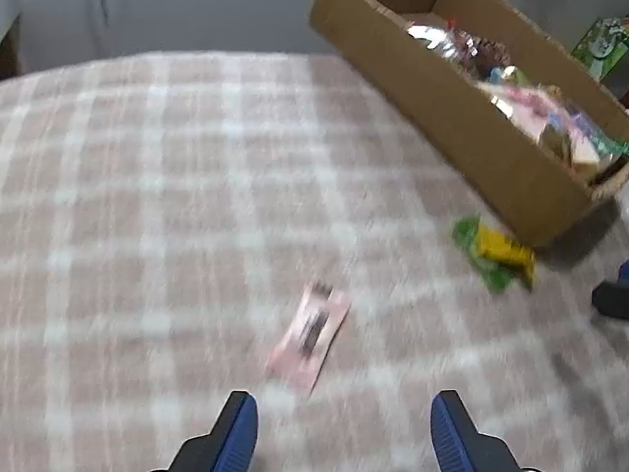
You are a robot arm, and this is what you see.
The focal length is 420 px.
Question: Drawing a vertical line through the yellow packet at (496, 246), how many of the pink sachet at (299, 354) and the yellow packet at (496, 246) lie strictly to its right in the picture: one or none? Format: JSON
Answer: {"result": "none"}

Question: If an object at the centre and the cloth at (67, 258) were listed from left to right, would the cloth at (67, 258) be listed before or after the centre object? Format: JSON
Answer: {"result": "before"}

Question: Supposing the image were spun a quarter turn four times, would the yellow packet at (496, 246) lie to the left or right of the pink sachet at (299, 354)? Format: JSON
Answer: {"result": "right"}

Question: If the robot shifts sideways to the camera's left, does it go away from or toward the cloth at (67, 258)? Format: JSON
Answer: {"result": "toward"}

